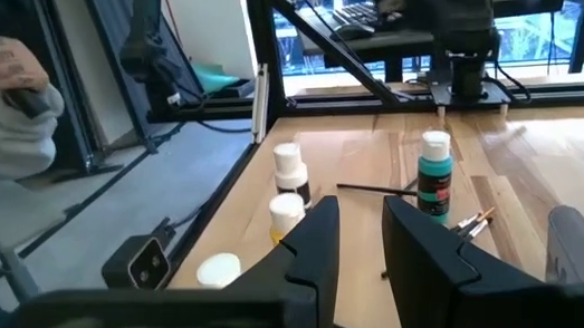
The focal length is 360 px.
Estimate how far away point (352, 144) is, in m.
0.58
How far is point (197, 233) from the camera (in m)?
0.41
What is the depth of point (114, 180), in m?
2.29
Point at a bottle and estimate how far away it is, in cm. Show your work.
Pixel: (437, 158)
Opposite edges: (418, 175), (451, 178)
Span in pixels = √((451 - 418)² + (178 - 175)²) = 33 px
Actual span ≈ 3.3 cm
Depth = focal length × actual span / span in pixels = 360 × 3.3 / 33 = 36.0 cm
